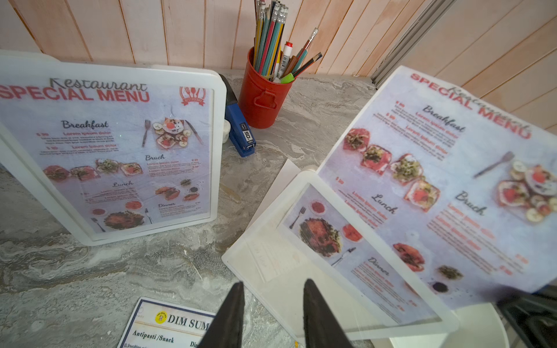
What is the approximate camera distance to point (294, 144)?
17.34 inches

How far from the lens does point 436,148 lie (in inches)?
4.90

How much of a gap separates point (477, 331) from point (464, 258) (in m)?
0.396

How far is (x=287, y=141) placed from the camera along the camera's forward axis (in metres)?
0.436

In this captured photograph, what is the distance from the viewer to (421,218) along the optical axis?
0.441ft

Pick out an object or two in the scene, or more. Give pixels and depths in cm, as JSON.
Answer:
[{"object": "leaning holder", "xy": [265, 262], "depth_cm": 23.4}, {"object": "blue stapler", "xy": [240, 132], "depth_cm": 35.5}]

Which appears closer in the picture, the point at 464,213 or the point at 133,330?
the point at 464,213

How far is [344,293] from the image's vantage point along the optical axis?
18.8 cm

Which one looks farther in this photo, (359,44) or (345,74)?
(345,74)

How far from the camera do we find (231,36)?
1.402ft

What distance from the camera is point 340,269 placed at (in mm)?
177

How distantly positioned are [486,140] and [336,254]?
0.123 meters

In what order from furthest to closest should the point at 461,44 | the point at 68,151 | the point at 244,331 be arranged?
1. the point at 461,44
2. the point at 244,331
3. the point at 68,151

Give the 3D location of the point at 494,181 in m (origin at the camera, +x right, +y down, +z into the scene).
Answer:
(0.127, 0.002, 0.112)

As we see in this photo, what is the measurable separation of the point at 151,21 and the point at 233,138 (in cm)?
24.3

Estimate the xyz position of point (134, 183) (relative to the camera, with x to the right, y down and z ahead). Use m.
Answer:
(-0.146, 0.005, 0.204)

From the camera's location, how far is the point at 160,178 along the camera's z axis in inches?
8.33

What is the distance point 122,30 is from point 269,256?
0.439 m
